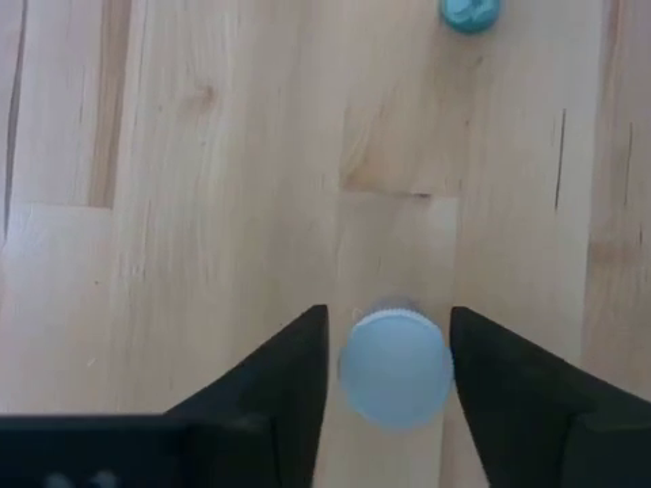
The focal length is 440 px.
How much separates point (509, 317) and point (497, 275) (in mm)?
15

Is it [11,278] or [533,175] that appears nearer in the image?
[533,175]

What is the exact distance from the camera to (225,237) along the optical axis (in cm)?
16.5

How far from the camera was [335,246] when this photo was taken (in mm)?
160

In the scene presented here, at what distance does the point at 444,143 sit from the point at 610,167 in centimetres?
5.9

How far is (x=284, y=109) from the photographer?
0.164 metres

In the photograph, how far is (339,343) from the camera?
0.519 ft

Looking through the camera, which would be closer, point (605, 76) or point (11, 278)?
point (605, 76)

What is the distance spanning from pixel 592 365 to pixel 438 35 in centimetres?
12.9

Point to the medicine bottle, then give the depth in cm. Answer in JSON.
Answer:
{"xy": [395, 369], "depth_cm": 9.6}

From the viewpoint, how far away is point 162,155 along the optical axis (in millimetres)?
170

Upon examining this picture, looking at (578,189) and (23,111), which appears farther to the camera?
(23,111)

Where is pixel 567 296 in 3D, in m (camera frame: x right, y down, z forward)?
(0.085, 0.018, 0.148)

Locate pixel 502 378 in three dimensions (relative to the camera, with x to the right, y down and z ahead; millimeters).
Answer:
(31, 23, 74)

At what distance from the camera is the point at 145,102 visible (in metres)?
0.172

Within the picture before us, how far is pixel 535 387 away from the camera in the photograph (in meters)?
0.064

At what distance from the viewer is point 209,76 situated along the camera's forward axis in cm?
16.9

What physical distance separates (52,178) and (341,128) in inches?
4.49
